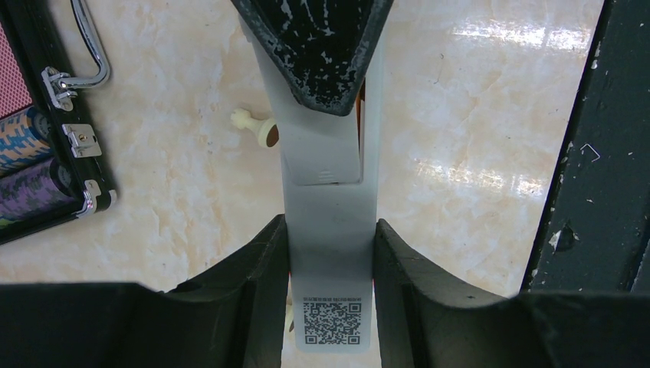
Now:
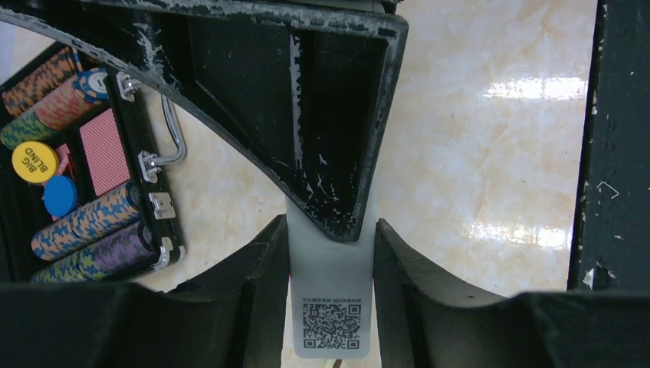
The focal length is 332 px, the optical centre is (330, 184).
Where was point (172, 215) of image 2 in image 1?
[97, 152]
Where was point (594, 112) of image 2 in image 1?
[594, 66]
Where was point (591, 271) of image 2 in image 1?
[558, 232]
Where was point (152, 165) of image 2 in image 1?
[64, 87]
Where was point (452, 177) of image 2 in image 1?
[434, 127]
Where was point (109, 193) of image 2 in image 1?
[4, 121]
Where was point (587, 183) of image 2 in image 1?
[571, 144]
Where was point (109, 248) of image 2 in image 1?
[12, 192]
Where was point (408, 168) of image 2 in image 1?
[386, 113]
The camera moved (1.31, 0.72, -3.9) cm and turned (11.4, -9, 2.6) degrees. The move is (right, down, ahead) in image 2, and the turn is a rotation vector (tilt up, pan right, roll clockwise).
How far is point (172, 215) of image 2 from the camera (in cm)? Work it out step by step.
Match in image 1: (97, 152)
Lens distortion: small
With the camera's turn undone = (97, 152) rotated by (-11.4, 9, -2.6) degrees = (167, 227)
Shift in y = 227 − 215 = 12 px
Pixels from centre = 227 − 184 = 43 px
Depth = (focal length × move down − pixels from centre × move ahead) / shift = (332 × 0.72 − 43 × (-3.9)) / 12 = (239.04 − (-167.7)) / 12 = 406.74 / 12 = 33.9 cm
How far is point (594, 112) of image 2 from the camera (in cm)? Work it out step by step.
Match in image 1: (594, 66)
Lens distortion: small
With the camera's turn undone = (594, 66) rotated by (-11.4, 9, -2.6) degrees = (667, 111)
Shift in x = 667 − 594 = 73 px
Pixels from centre = 667 − 330 = 337 px
Depth = (focal length × move right − pixels from centre × move ahead) / shift = (332 × 1.31 − 337 × (-3.9)) / 73 = (434.92 − (-1314.3)) / 73 = 1749.22 / 73 = 24.0 cm
